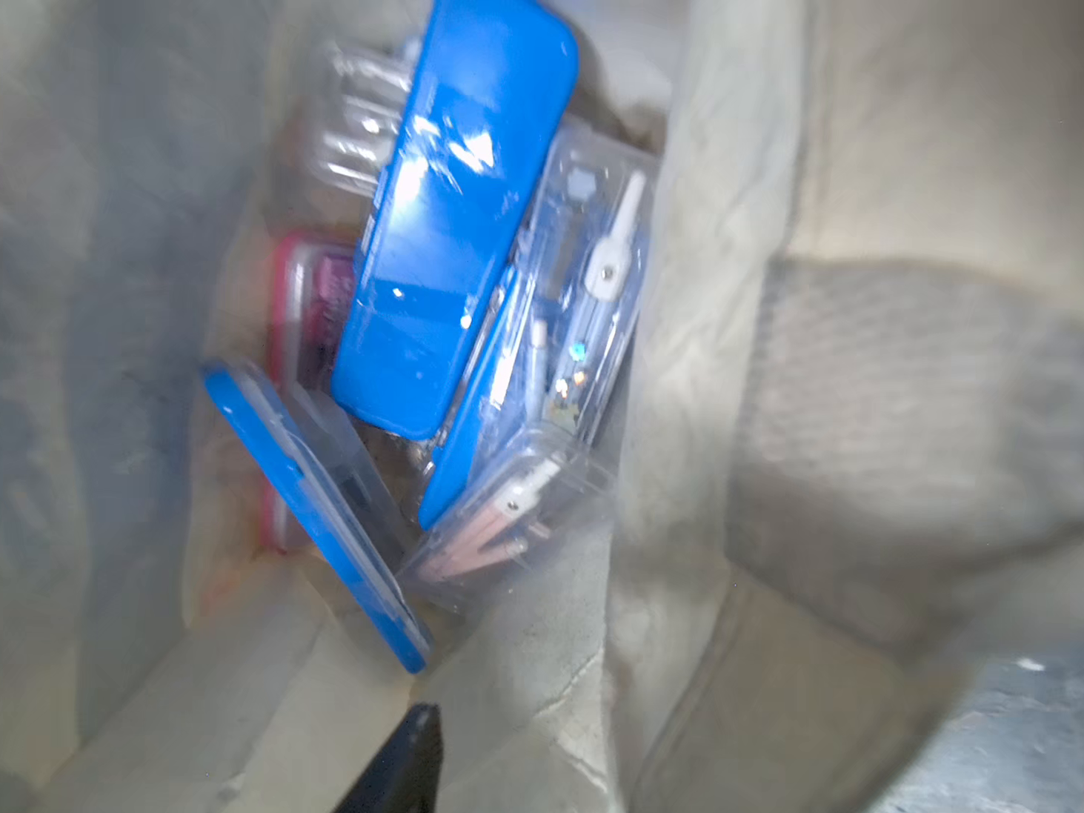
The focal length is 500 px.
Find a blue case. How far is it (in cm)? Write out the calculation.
Position in the image: (494, 78)
Edge pixels: (377, 190), (515, 233)
Size in the image = sqrt((515 - 377)^2 + (233 - 190)^2) = 145 px
Actual size ≈ 4.1 cm
Depth = focal length * actual size / size in the image = 500 * 4.1 / 145 = 14.1 cm
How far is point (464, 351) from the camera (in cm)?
17.0
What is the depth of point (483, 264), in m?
0.159
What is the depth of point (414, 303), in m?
0.163
